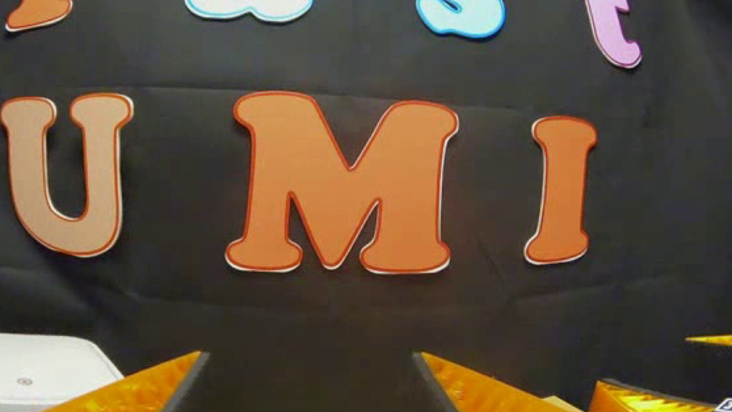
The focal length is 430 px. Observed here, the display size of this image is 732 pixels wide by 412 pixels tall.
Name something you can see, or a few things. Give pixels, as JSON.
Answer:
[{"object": "white garbage bin", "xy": [19, 378]}]

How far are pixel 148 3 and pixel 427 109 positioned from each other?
0.593 meters

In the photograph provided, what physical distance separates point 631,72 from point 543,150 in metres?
0.359

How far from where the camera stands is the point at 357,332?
743mm

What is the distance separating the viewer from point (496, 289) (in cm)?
77.9

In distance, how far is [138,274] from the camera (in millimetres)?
663

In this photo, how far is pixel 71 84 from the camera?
0.619 meters

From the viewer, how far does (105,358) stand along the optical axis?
44.6 centimetres

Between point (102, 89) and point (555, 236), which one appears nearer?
point (102, 89)

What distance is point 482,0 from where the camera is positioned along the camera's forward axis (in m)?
0.738

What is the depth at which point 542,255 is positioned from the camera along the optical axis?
787mm

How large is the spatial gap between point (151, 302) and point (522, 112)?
0.799m

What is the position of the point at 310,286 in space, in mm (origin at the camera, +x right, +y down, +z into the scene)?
(-93, 160, 713)

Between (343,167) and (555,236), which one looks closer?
(343,167)

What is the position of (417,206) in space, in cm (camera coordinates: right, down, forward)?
(8.9, 0.2, 71.8)

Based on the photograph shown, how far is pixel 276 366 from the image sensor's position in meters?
0.731

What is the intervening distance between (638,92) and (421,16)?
558 mm
